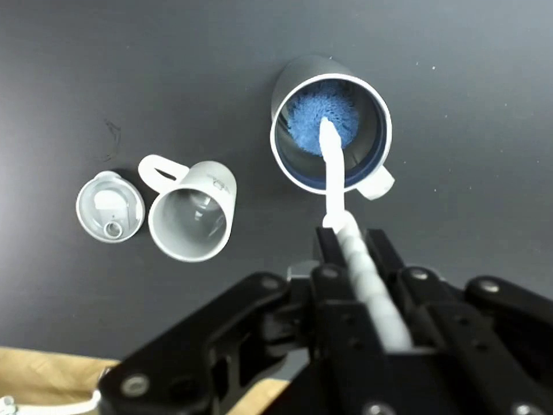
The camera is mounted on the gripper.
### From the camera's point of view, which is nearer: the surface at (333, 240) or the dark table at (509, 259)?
the surface at (333, 240)

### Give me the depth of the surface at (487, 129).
roughly 52 centimetres

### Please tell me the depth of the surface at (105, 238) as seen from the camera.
roughly 57 centimetres

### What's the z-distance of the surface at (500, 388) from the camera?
roughly 7 centimetres

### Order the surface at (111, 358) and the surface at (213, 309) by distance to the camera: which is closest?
the surface at (213, 309)

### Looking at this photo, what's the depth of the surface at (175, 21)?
roughly 49 centimetres

